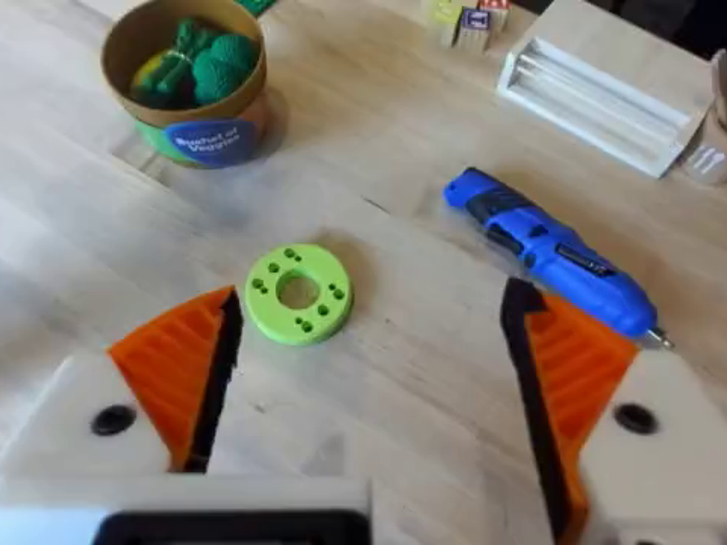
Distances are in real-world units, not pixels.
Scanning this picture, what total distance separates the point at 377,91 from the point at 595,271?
29.8cm

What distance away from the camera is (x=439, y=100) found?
1.959 ft

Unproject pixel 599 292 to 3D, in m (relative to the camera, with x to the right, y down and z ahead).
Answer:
(0.196, 0.017, 0.463)

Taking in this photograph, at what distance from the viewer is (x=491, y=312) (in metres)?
0.499

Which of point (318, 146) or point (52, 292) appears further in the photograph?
point (318, 146)

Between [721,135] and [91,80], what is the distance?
25.13 inches

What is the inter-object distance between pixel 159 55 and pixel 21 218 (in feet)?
0.664

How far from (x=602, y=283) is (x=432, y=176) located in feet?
0.631

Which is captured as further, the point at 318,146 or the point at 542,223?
the point at 318,146

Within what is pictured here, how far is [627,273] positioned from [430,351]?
20.5 centimetres

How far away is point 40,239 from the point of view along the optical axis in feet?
1.679

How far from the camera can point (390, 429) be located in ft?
1.494

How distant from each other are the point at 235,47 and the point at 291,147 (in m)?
0.121

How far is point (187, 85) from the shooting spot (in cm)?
49.6

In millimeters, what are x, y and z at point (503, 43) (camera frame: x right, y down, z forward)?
(160, -263, 632)

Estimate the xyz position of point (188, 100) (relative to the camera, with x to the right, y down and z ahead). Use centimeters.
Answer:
(-15.7, -15.5, 49.6)

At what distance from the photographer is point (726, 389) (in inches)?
18.86

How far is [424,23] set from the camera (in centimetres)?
64.3

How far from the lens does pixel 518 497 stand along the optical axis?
43.8cm

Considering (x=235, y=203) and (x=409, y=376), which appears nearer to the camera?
(x=409, y=376)

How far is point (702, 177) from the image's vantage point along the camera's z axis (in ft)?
1.851
